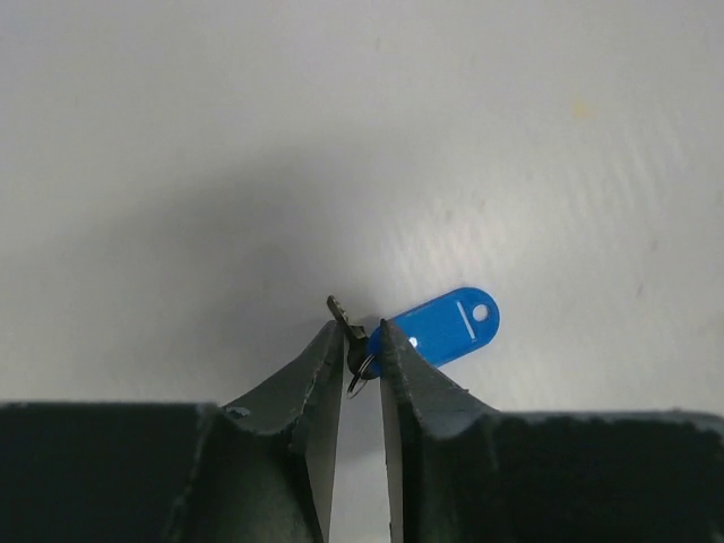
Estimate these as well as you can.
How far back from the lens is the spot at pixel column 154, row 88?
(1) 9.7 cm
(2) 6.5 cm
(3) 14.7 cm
(3) 14.7 cm
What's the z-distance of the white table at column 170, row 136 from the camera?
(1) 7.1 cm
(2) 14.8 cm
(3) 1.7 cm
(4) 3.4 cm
(2) 14.8 cm
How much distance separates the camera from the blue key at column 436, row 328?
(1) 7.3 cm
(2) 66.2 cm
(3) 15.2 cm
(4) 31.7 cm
(3) 15.2 cm
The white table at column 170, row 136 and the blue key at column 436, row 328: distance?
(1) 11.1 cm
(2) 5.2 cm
(1) 11.1 cm
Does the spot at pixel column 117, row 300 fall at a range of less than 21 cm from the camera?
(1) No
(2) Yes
(2) Yes
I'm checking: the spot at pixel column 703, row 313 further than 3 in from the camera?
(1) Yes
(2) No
(1) Yes
